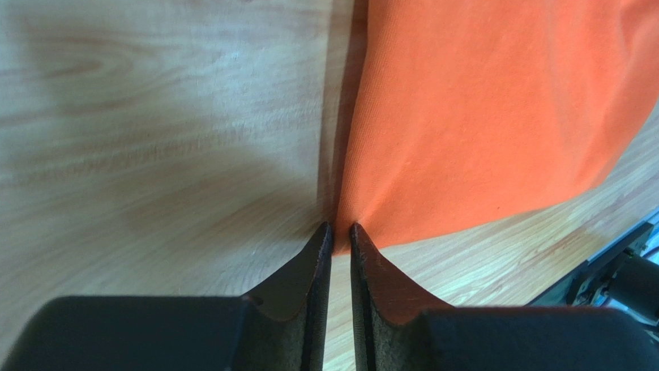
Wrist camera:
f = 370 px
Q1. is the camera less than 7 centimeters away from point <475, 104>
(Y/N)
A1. N

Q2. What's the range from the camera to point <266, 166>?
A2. Roughly 12.4 centimeters.

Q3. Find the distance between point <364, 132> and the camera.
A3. Around 13.5 centimeters.

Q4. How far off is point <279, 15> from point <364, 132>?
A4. Roughly 5.0 centimeters.

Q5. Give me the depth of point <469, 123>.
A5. Maybe 16.7 centimeters.

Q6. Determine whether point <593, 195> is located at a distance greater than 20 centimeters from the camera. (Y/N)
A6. Y

